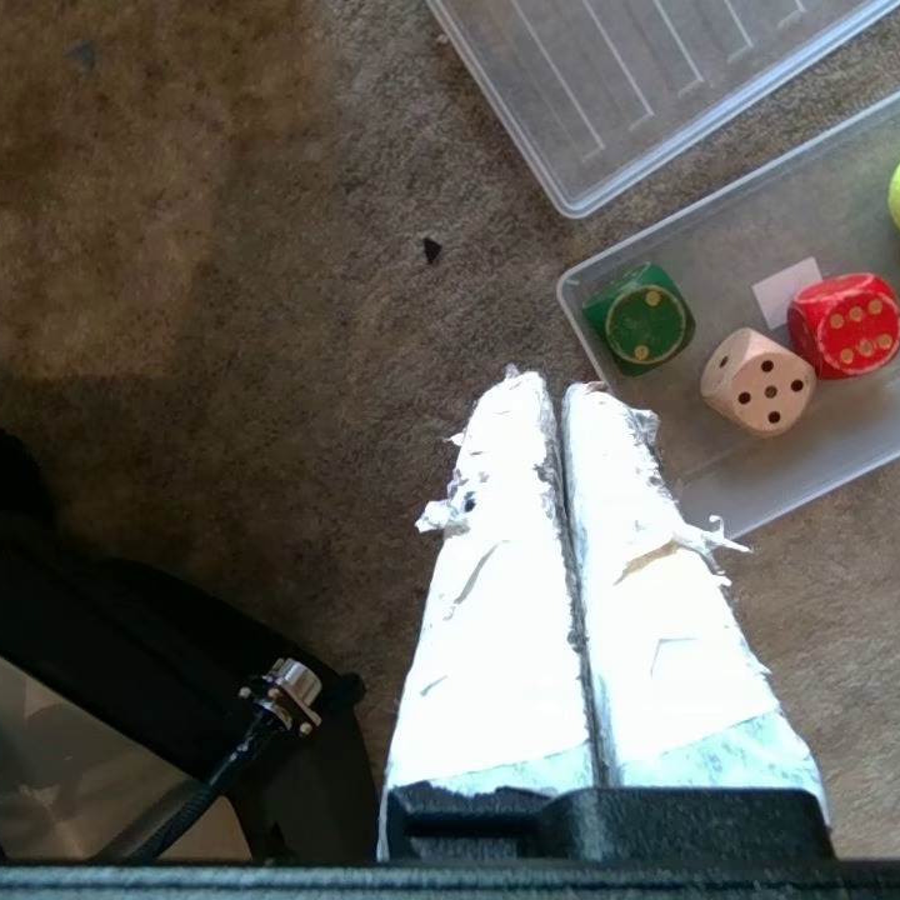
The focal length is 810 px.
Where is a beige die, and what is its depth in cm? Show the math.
Position in the image: (759, 381)
Edges: (736, 422), (782, 346)
Size in the image = √((782 - 736)² + (422 - 346)²) = 89 px
True size ≈ 4.9 cm
Depth = focal length · true size / size in the image = 810 · 4.9 / 89 = 44.6 cm
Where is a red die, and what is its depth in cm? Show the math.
Position in the image: (846, 325)
Edges: (835, 278), (857, 376)
Size in the image = √((857 - 835)² + (376 - 278)²) = 100 px
True size ≈ 5.7 cm
Depth = focal length · true size / size in the image = 810 · 5.7 / 100 = 46.2 cm
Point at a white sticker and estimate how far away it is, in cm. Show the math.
Position in the image: (786, 291)
Edges: (760, 309), (821, 279)
Size in the image = √((821 - 760)² + (309 - 279)²) = 68 px
True size ≈ 4.0 cm
Depth = focal length · true size / size in the image = 810 · 4.0 / 68 = 47.6 cm
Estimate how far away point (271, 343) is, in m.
0.511
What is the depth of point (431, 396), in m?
0.518
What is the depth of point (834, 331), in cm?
44.9
